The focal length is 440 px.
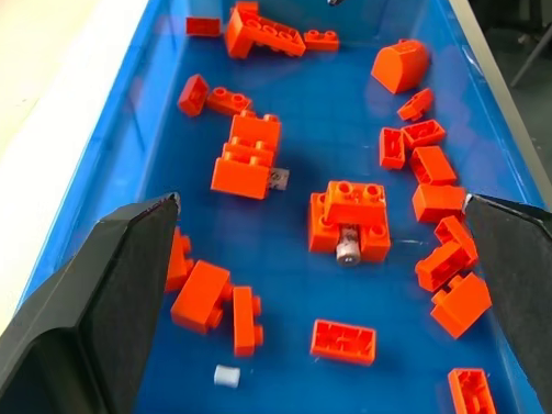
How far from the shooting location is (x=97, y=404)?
0.068 m

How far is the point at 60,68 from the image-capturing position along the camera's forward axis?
1.122ft

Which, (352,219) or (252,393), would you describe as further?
(352,219)

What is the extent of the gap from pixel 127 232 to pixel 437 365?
18.5 centimetres

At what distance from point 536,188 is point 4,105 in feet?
1.155

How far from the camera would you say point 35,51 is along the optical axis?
355mm

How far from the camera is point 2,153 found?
0.289m

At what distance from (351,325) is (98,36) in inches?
12.47

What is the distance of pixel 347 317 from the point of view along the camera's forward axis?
223mm

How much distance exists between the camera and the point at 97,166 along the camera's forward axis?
0.663 ft

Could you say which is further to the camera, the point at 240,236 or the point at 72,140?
the point at 72,140

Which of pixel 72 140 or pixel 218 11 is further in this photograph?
pixel 218 11

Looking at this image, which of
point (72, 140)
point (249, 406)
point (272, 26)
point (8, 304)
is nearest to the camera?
point (249, 406)

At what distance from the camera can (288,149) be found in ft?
0.961

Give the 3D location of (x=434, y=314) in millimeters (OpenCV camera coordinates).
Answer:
(81, 55, 221)

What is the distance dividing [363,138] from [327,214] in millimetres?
97

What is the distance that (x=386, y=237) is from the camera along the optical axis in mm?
234

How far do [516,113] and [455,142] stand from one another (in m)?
0.097

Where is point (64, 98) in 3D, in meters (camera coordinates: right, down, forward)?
(-0.157, -0.081, 0.321)

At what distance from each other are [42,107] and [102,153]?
0.147 m

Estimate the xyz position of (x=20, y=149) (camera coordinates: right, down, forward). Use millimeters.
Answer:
(-171, -38, 291)

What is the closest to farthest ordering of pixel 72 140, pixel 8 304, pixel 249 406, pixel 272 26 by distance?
1. pixel 249 406
2. pixel 8 304
3. pixel 72 140
4. pixel 272 26

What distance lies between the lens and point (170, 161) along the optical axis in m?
0.280
